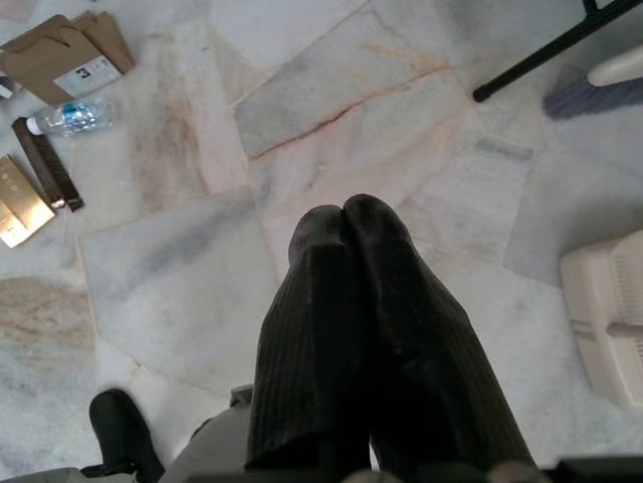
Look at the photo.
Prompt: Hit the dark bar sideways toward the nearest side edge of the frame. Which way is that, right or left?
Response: left

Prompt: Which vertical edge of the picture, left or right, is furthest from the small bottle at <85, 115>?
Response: right

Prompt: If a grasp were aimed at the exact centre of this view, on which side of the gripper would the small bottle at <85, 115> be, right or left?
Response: left

